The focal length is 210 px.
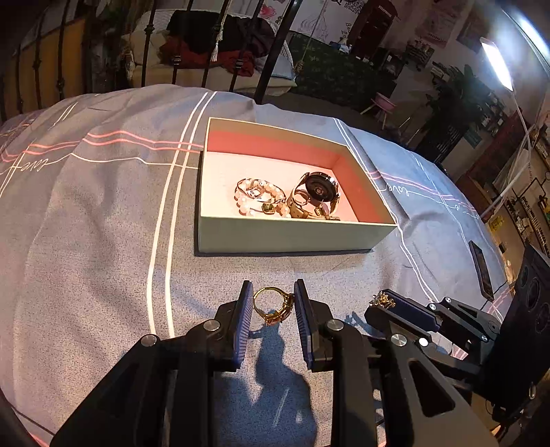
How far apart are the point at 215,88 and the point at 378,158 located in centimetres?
103.9

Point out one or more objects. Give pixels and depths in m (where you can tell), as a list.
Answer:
- grey striped bedspread (103, 241): 0.132 m
- pearl bracelet (260, 198)

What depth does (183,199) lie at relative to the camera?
0.190m

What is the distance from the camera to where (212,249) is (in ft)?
0.540

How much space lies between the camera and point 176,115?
0.257 meters

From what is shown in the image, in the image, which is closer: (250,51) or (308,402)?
(308,402)

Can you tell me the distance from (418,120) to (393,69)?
2.957 feet

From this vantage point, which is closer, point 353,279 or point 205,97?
point 353,279

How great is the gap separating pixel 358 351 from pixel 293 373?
9.1cm

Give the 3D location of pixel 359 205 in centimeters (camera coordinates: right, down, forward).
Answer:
(11.1, -3.4, 26.2)

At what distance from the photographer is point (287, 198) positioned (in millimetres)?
243

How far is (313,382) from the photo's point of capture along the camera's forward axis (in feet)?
0.416

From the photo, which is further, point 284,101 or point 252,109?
point 284,101

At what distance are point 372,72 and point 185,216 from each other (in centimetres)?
307.3

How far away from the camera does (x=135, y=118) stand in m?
0.212

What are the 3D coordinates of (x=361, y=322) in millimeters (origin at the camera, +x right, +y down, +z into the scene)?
(80, 84, 172)

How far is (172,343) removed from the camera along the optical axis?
69mm

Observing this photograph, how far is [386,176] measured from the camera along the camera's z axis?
0.363m
